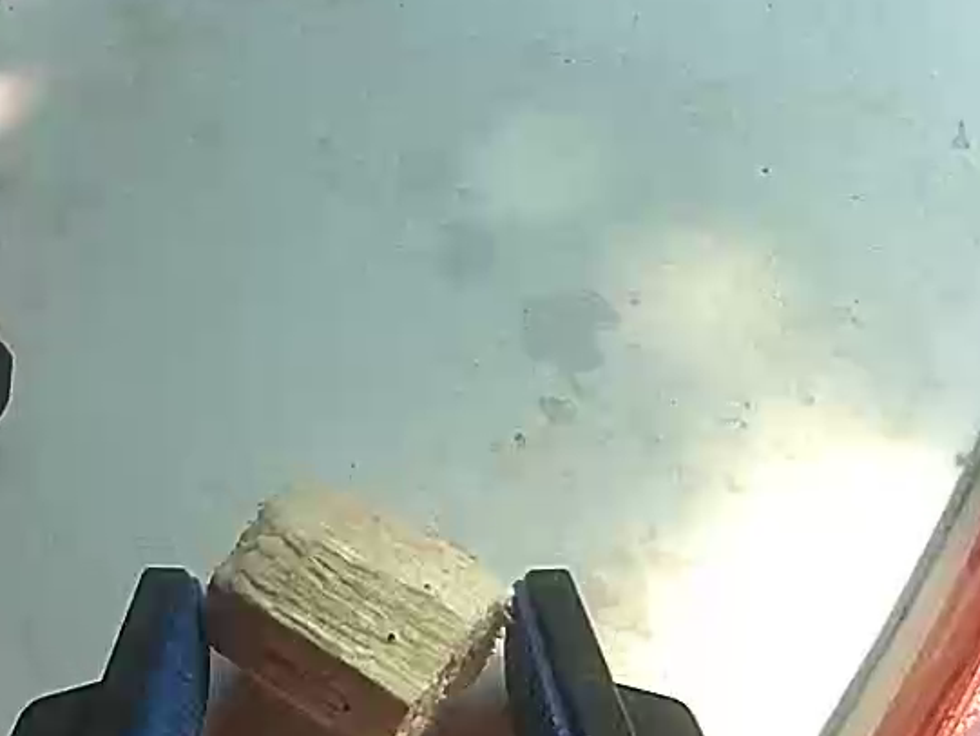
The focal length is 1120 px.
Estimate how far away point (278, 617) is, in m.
0.113
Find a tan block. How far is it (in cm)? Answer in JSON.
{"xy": [357, 613], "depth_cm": 11.2}
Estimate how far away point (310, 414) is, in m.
0.152
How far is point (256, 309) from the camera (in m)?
0.162
